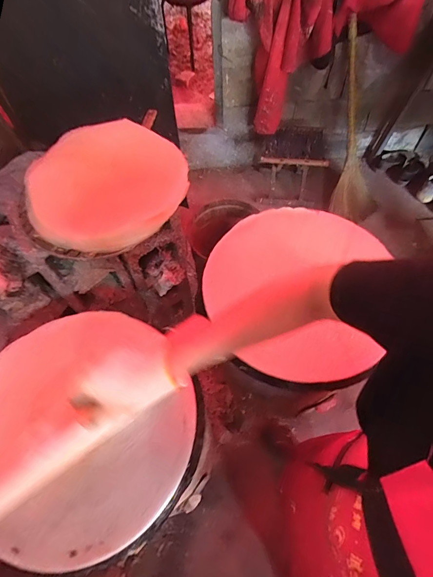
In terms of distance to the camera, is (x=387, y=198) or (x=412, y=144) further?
(x=412, y=144)

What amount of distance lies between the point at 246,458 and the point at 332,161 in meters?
1.67

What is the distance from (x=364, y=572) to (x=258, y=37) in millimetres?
1595

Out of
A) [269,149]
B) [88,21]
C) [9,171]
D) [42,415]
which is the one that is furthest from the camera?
[269,149]

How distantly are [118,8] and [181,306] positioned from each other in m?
1.04

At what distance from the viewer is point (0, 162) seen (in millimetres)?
1516

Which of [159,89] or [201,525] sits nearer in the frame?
[159,89]

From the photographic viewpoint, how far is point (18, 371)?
0.59 meters

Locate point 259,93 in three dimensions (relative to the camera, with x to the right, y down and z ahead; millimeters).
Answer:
(212, -957, 1646)

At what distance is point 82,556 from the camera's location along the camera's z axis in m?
0.46

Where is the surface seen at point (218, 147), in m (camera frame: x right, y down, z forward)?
(0.010, -0.798, 1.902)

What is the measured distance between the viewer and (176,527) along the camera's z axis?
1164mm

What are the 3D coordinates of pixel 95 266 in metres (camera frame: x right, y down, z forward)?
(-0.341, -0.061, 0.944)

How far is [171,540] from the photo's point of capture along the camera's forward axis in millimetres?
1149

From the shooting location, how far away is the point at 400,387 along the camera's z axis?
0.975ft

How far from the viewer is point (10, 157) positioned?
1.54 m

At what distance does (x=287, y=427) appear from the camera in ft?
4.34

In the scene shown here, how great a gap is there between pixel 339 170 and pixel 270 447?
63.28 inches

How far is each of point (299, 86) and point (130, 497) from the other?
5.652 feet

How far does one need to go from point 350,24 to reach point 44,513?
1.77 m

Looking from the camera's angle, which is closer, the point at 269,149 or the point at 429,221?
the point at 269,149

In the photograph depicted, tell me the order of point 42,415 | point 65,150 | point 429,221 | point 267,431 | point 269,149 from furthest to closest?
1. point 429,221
2. point 269,149
3. point 267,431
4. point 65,150
5. point 42,415

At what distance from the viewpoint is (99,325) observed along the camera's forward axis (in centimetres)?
62.3
